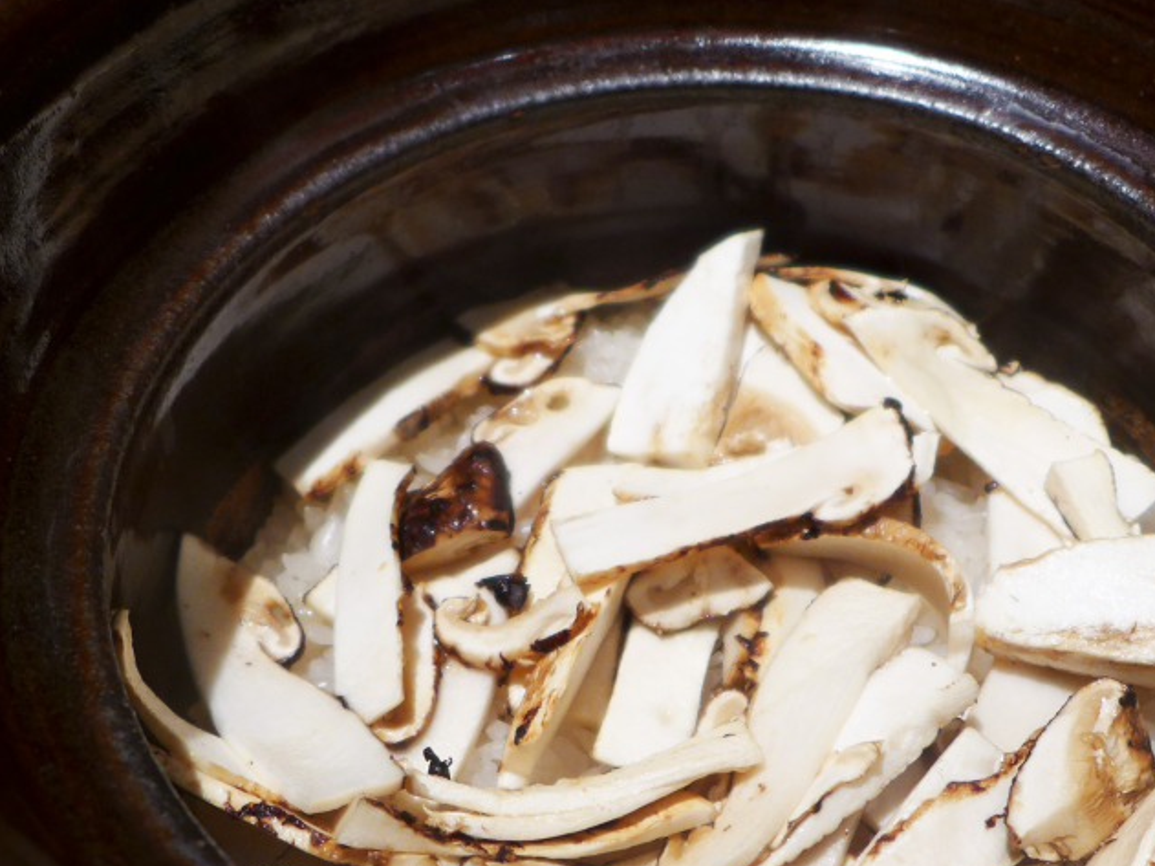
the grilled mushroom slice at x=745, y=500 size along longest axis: 0.05 meters
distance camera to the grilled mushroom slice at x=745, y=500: 0.24 meters
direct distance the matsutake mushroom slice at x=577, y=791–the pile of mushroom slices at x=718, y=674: 0.03 meters
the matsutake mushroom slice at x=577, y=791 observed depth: 0.22 meters
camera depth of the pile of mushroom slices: 0.24 meters
